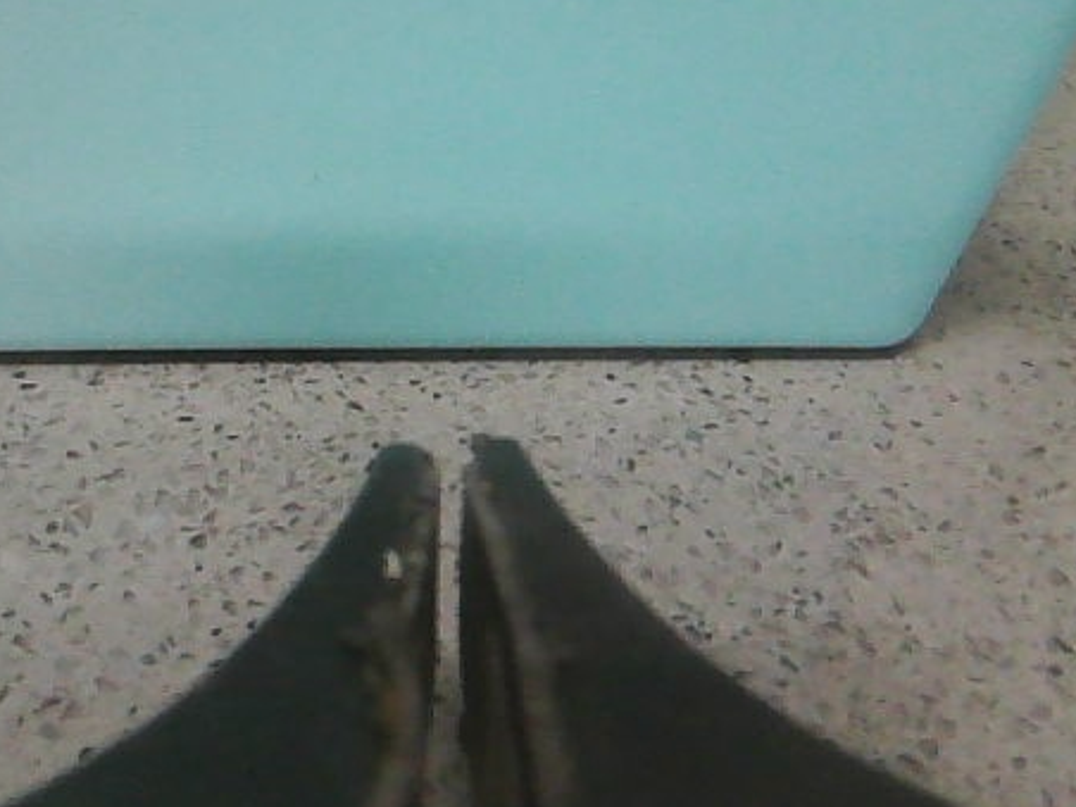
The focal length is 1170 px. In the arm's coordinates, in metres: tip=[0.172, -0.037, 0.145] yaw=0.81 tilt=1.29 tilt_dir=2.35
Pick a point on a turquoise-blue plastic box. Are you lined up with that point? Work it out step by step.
Turquoise-blue plastic box: pixel (391, 36)
Spot straight below the gripper: (393, 802)
Error right in the picture ~ -0.012 m
Error up in the picture ~ 0.073 m
Picture right, in the arm's axes = (cos(yaw), sin(yaw)) = (cos(0.81), sin(0.81)) = (0.689, 0.724)
Picture up, in the arm's axes = (-sin(yaw), cos(yaw)) = (-0.724, 0.689)
Move = error right * picture right + error up * picture up = -0.012 * (0.689, 0.724) + 0.073 * (-0.724, 0.689) = (-0.061, 0.042) m
Target = tip + move = (0.172, -0.037) + (-0.061, 0.042) = (0.111, 0.005) m
Distance to move = sqrt((-0.061)**2 + 0.042**2) = 0.074 m
Lined up (within 0.02 m)? 0.074 >= 0.02, so no
